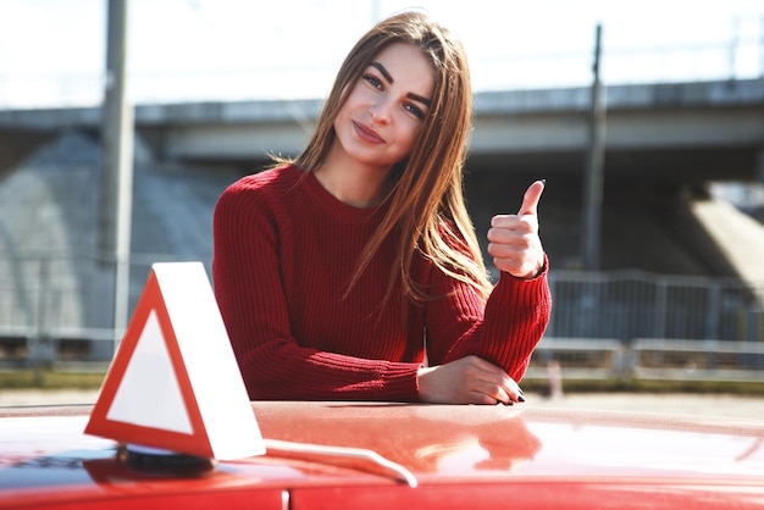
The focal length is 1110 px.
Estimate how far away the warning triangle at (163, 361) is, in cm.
136.5
